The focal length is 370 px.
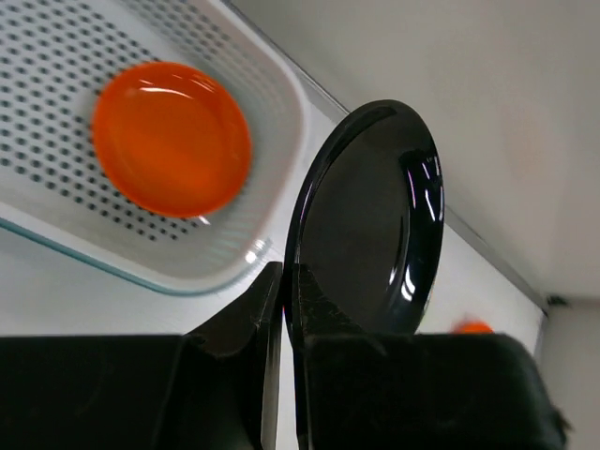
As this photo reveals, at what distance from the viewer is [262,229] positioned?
1.093 ft

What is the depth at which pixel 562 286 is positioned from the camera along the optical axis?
2.365 ft

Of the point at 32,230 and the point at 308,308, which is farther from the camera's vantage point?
the point at 32,230

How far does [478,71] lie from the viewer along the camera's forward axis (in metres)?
0.375

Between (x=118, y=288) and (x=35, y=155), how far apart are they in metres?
0.135

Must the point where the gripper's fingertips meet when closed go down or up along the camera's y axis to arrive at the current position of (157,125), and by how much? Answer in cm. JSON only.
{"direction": "up", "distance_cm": 11.5}

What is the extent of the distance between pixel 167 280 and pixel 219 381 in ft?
0.840

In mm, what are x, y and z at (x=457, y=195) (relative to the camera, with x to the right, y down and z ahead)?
(249, -56, 591)

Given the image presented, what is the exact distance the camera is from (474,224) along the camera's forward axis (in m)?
0.646

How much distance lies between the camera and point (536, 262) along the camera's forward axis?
2.224 ft

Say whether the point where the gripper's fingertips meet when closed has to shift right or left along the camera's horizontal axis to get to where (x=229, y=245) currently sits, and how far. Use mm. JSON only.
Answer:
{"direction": "left", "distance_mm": 64}

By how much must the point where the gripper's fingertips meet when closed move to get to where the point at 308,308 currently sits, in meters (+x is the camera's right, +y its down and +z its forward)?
(0.007, 0.004, -0.055)

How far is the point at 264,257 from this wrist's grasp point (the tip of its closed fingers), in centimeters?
28.2

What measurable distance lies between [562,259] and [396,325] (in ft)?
1.881

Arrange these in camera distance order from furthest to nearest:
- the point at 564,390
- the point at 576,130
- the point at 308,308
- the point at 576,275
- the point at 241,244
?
1. the point at 564,390
2. the point at 576,275
3. the point at 576,130
4. the point at 241,244
5. the point at 308,308

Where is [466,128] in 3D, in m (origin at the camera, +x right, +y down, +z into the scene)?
(0.204, -0.126, 0.454)

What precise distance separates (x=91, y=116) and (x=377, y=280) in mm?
299

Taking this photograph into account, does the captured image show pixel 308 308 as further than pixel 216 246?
No

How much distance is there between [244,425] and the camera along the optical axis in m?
0.066

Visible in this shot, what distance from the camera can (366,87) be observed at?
0.468 m

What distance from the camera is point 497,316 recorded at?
69.5cm

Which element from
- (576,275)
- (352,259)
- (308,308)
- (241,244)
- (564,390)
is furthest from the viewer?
(564,390)

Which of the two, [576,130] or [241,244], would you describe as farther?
[576,130]

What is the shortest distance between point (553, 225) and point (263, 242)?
18.62 inches

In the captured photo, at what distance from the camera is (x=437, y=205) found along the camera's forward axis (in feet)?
0.750

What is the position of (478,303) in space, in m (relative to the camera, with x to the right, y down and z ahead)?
(0.320, 0.133, 0.664)

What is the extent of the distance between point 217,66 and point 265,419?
0.370 metres
